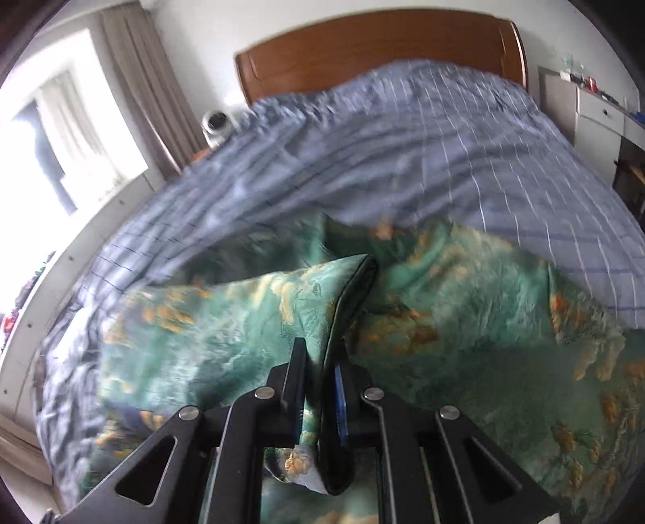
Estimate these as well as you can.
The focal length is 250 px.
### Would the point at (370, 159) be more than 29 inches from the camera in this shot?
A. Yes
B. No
B. No

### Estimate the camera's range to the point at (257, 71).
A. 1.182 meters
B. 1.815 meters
A. 1.182 meters

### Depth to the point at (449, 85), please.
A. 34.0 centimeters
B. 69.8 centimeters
B. 69.8 centimeters

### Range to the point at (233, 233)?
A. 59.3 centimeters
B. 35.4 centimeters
B. 35.4 centimeters

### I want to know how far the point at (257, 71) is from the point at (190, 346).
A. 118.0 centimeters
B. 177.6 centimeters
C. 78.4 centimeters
B. 177.6 centimeters

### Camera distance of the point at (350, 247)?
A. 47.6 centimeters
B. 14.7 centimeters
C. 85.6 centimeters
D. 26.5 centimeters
D. 26.5 centimeters

